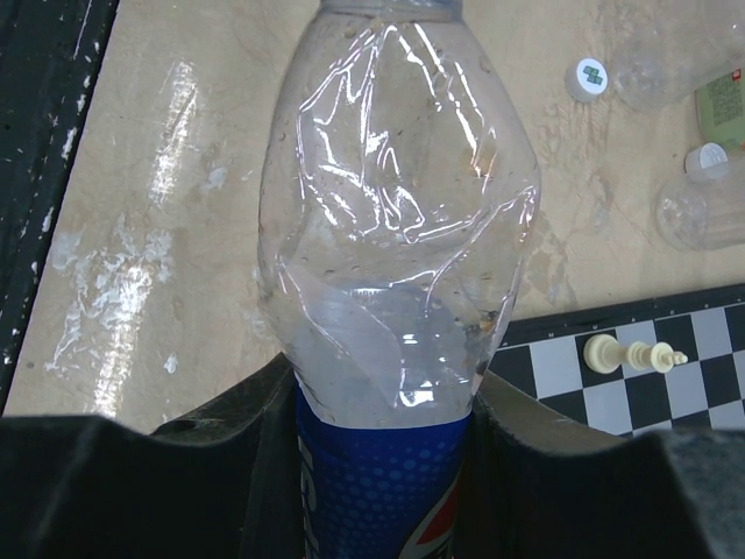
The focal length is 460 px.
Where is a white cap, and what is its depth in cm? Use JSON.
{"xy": [586, 78], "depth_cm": 34.1}
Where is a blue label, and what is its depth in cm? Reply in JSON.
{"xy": [378, 486], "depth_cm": 8.5}
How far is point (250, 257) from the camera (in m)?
0.27
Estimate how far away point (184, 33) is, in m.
0.27
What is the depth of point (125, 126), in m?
0.25
